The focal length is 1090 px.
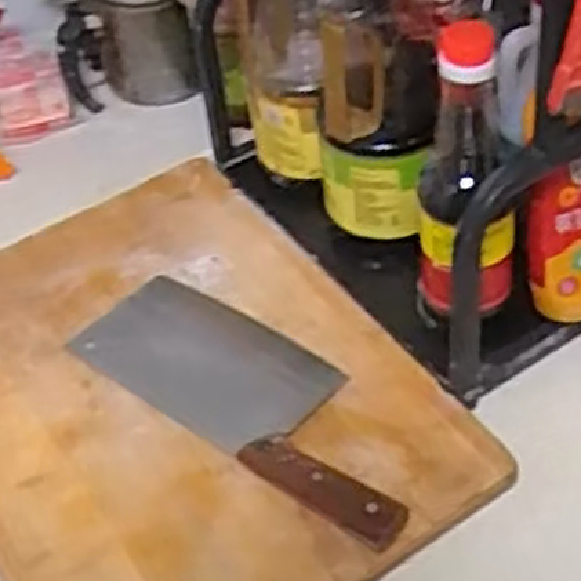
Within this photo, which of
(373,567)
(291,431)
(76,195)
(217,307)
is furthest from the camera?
(76,195)

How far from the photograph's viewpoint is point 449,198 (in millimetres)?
712

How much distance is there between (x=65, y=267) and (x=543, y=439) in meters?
0.404

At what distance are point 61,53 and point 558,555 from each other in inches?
26.18

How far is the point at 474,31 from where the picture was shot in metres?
0.653

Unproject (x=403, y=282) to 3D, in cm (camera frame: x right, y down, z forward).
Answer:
(9.2, -0.7, 88.2)

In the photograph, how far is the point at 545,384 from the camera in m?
0.798

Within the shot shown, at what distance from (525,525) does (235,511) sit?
19.3 cm

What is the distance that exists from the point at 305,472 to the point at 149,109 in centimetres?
51.8

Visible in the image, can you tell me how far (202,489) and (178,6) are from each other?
47.8 cm

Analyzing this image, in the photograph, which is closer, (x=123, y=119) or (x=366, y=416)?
(x=366, y=416)

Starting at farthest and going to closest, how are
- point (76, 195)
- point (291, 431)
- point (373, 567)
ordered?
point (76, 195) → point (291, 431) → point (373, 567)

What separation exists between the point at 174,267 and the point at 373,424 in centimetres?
23.5

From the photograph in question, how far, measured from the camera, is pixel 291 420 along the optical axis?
30.26 inches

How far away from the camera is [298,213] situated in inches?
37.27

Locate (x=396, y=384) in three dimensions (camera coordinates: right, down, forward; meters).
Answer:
(0.076, 0.067, 0.782)

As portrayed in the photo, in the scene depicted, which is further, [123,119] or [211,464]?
[123,119]

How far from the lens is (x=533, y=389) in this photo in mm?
793

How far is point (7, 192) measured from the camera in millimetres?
1016

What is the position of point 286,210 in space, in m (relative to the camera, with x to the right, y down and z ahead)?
(-0.003, -0.070, 0.952)

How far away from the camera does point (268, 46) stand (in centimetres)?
90.3

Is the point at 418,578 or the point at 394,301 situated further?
the point at 394,301

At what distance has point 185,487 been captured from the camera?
2.458ft
